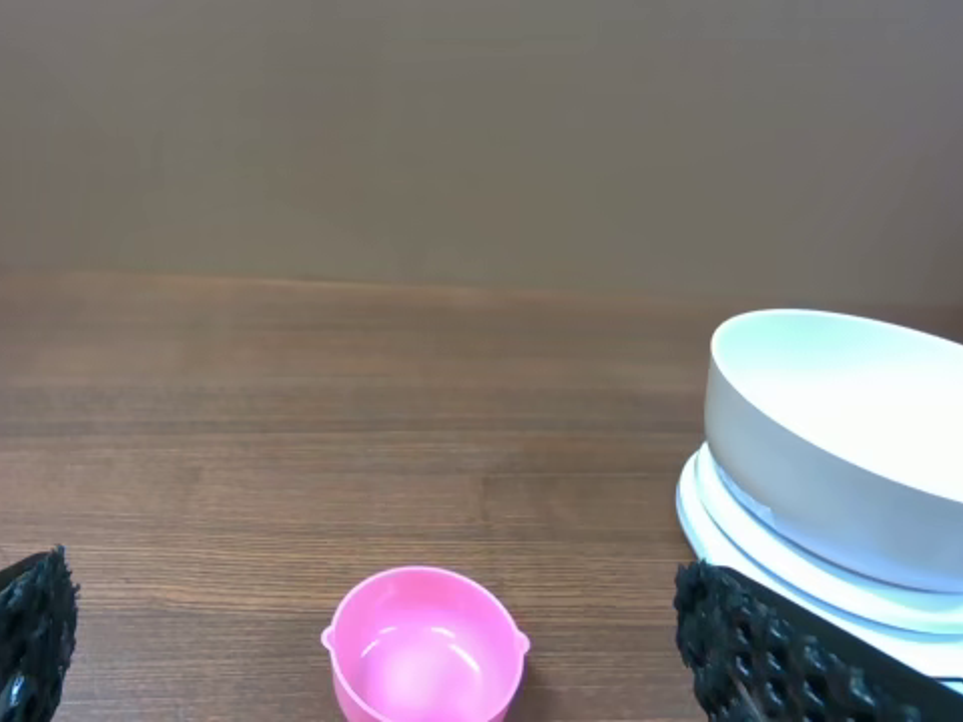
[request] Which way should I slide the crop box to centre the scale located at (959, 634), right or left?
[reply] right
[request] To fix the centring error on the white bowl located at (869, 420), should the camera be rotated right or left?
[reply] right
